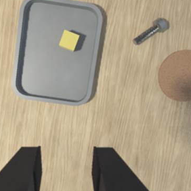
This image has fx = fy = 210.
Would you say the block at (69,40) is behind the coaster at (184,75), depth-wise, from the camera's view?
Answer:
Nope.
Would you say the bolt at (155,27) is behind point (160,185), depth-wise, from the camera's view?
Answer:
Nope.
Taking depth into account, what's the distance between the block at (69,40) and the coaster at (184,75) (centimeters)? Number only.
Answer:
21.0
How much distance separates the camera from the tray at (50,61) (centimeters)? Number only.
Answer:
35.0
depth from camera for point (185,56)
Use centimeters. Number only.
Answer:
37.9
Where along the depth axis is point (106,55), counting from the camera (centimeters)? Number only.
Answer:
36.5
